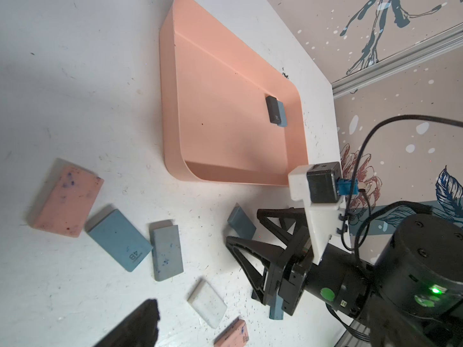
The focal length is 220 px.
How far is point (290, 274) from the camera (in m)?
0.209
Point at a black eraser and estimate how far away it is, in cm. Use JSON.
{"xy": [270, 100], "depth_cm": 38.8}
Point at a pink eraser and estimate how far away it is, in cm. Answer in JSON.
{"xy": [66, 208], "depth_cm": 14.9}
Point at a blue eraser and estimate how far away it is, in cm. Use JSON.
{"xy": [117, 236], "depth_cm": 17.1}
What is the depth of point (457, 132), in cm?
57.7
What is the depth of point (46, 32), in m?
0.162
